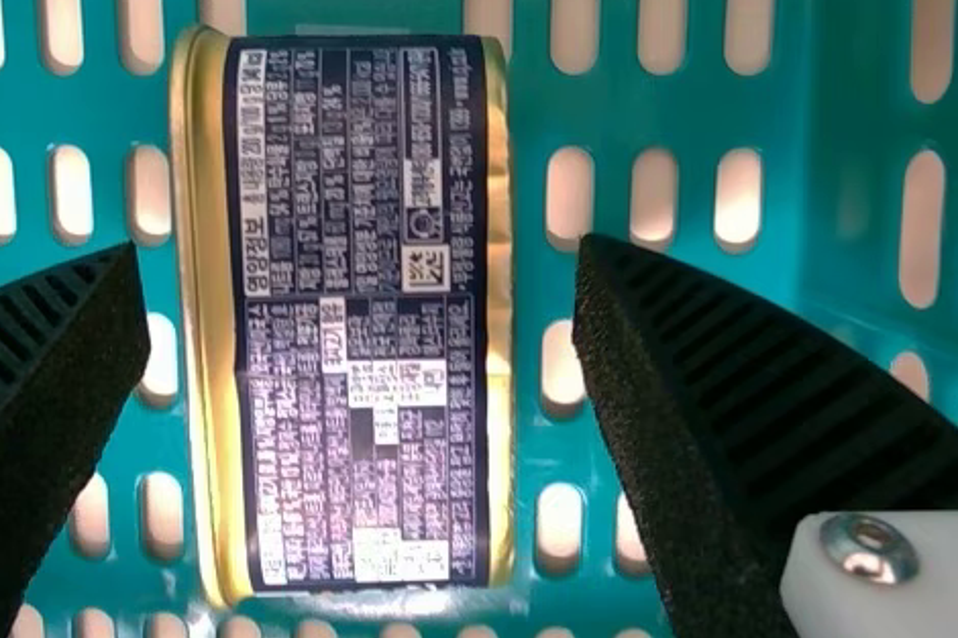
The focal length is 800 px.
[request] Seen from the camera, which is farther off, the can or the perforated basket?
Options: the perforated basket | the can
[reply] the perforated basket
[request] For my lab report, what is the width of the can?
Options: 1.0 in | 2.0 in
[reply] 2.0 in
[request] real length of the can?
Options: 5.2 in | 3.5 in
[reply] 3.5 in
